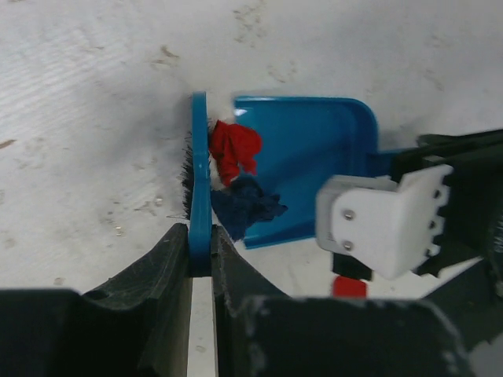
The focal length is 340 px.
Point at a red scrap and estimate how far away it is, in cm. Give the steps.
Location: (235, 141)
Edges: (226, 185), (239, 125)
Span in the image = √((239 - 226)² + (185 - 125)²) = 61 px
True span ≈ 4.7 cm
Depth = focal length · true span / span in the image = 340 · 4.7 / 61 = 26.2 cm
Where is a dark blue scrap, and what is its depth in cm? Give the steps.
Location: (242, 206)
Edges: (218, 219), (263, 192)
Span in the image = √((263 - 218)² + (219 - 192)²) = 52 px
True span ≈ 4.3 cm
Depth = focal length · true span / span in the image = 340 · 4.3 / 52 = 28.1 cm
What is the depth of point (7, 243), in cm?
24.5
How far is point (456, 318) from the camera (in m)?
0.42
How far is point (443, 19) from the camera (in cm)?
29.5
